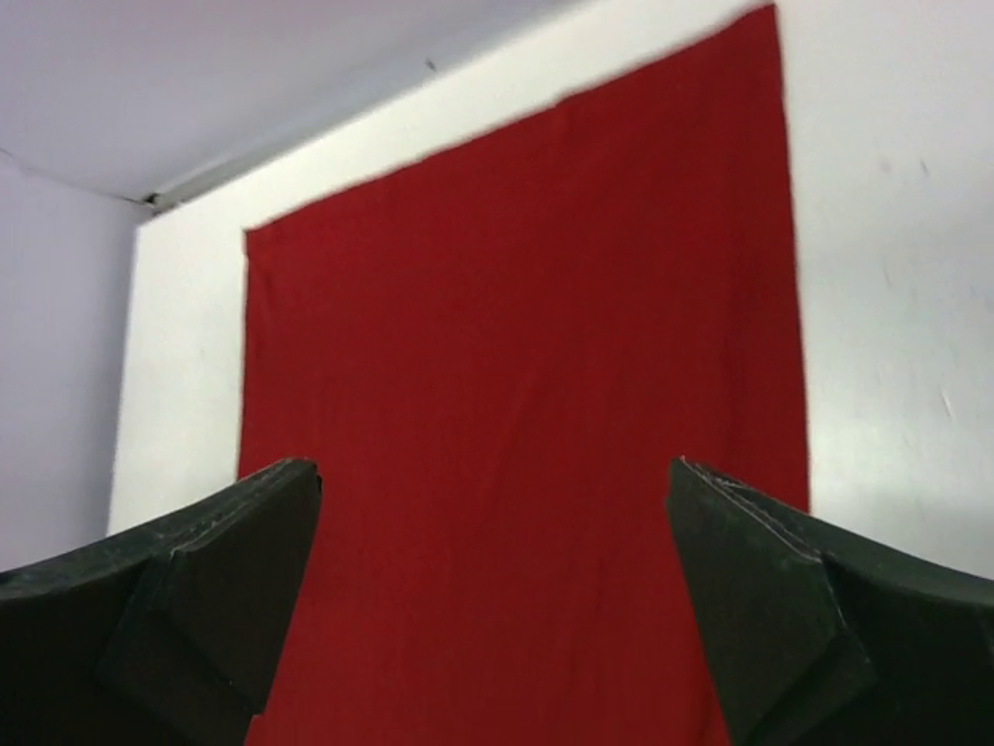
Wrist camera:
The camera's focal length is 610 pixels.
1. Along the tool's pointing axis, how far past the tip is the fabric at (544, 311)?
20.1 cm
